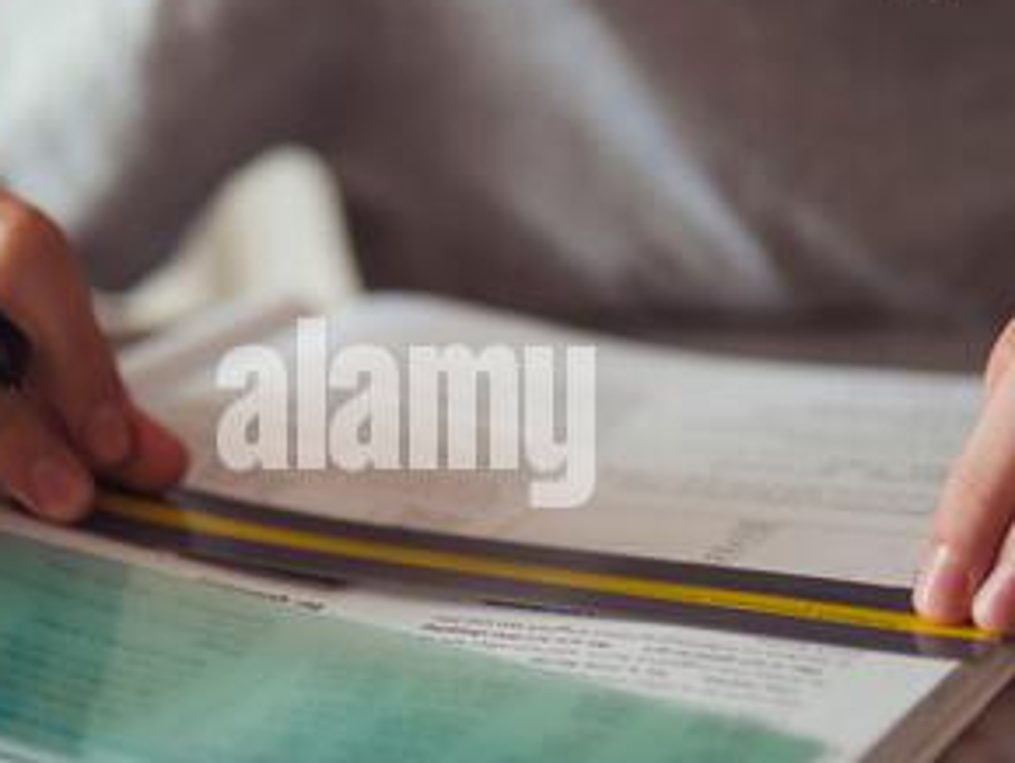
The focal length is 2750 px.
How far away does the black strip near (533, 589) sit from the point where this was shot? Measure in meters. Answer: 0.505 meters.
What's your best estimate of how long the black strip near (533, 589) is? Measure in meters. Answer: It comes to about 0.170 meters.
